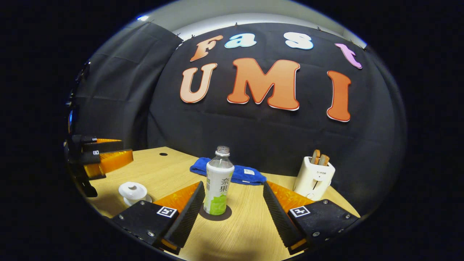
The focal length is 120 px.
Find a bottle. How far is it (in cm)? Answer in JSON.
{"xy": [219, 167], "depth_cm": 21.9}
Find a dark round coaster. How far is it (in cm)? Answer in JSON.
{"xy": [207, 215], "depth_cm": 24.1}
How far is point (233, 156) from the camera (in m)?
0.627
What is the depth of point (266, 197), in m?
0.116
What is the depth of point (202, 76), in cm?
68.3
